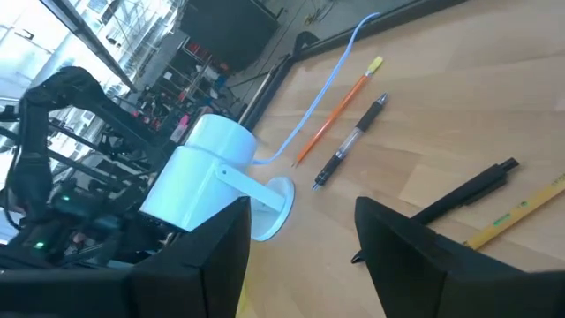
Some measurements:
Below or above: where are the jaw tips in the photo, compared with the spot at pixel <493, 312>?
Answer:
above
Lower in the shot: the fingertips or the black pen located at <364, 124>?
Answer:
the fingertips
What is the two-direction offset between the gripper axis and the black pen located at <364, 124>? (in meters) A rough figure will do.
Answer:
right 0.09 m and down 0.03 m
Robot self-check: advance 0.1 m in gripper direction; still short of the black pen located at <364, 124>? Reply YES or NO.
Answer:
YES
